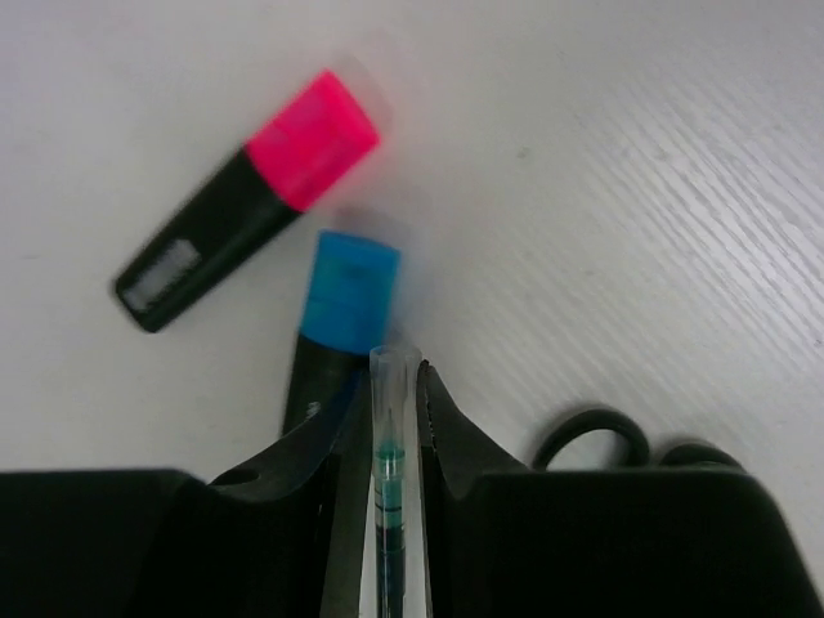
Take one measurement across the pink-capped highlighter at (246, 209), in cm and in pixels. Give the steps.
Real size ≈ 2.4 cm
Edge pixels: (215, 175), (272, 237)
Size in the image = sqrt((272 - 215)^2 + (237 - 175)^2) = 84 px
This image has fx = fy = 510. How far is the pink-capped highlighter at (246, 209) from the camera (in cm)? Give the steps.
Distance from the camera = focal length * real size / size in the image = 510 * 2.4 / 84 = 14.6 cm
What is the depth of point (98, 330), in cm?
18.7
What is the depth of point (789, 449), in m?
0.145
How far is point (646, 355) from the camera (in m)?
0.148
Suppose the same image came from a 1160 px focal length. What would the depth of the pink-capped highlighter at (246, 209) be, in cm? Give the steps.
Distance from the camera = focal length * real size / size in the image = 1160 * 2.4 / 84 = 33.1 cm
